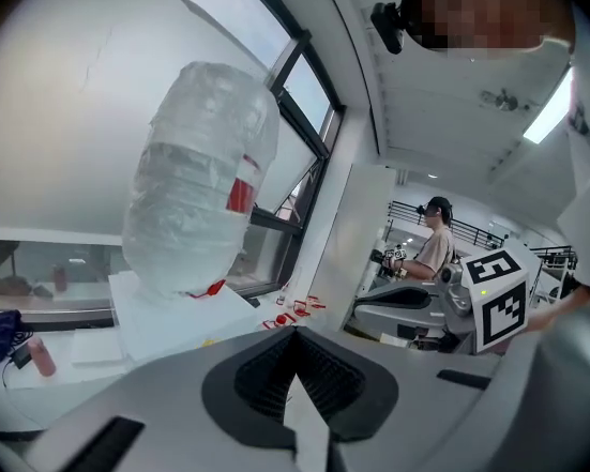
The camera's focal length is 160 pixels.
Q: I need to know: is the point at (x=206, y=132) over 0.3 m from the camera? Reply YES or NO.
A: NO
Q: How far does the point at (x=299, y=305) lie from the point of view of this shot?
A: 121.7 cm
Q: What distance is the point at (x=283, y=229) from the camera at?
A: 145.9 cm
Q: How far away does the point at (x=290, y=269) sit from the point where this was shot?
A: 170.1 cm
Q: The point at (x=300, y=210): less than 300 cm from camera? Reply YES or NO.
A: YES
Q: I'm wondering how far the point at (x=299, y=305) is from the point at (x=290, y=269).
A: 52.9 cm
